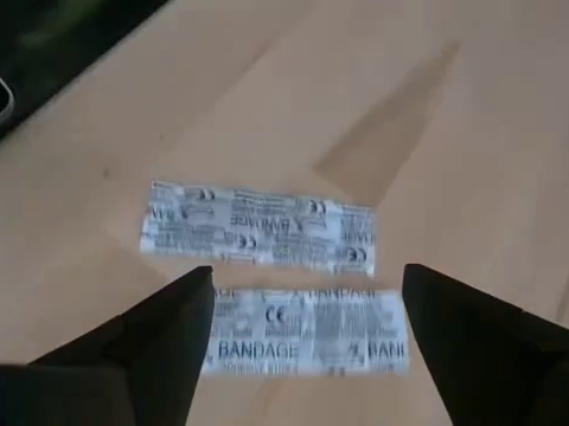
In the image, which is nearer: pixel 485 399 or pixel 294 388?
pixel 485 399

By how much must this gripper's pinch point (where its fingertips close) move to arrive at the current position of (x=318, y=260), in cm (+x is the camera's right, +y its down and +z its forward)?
(0.4, 0.0, 3.7)

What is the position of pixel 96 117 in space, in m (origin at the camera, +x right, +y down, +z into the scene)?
(-0.076, -0.039, 0.154)

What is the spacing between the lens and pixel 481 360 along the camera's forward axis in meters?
0.073

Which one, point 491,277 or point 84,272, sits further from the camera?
point 491,277

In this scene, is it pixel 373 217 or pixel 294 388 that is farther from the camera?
pixel 373 217

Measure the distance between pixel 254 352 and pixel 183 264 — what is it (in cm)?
4.0

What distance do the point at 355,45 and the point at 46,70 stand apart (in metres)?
0.139

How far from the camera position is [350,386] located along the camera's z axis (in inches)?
5.26

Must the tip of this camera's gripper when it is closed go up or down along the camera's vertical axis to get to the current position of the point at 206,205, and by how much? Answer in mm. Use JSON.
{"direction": "up", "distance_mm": 21}

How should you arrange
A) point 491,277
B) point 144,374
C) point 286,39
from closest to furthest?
point 144,374, point 491,277, point 286,39

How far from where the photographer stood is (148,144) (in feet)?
0.503

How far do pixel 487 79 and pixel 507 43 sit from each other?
0.032 meters

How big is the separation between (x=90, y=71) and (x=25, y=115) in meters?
0.032

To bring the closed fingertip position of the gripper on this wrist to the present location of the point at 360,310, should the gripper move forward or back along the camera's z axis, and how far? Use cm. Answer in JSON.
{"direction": "forward", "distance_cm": 3.3}

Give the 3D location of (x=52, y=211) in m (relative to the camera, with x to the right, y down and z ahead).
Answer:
(-0.085, -0.001, 0.139)

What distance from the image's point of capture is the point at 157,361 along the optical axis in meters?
0.067

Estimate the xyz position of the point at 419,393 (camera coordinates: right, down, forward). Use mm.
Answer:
(48, 64, 136)

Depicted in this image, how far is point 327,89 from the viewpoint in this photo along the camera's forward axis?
177mm

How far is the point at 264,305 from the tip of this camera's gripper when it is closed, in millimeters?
36

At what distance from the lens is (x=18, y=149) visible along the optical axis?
0.144 metres

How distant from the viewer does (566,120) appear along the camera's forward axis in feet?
0.635

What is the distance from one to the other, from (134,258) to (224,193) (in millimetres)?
41

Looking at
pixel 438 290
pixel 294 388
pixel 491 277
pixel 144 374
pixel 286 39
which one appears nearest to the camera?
pixel 144 374

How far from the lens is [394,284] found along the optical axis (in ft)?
0.489

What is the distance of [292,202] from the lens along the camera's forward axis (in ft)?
0.505

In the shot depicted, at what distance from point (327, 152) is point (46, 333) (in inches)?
4.89
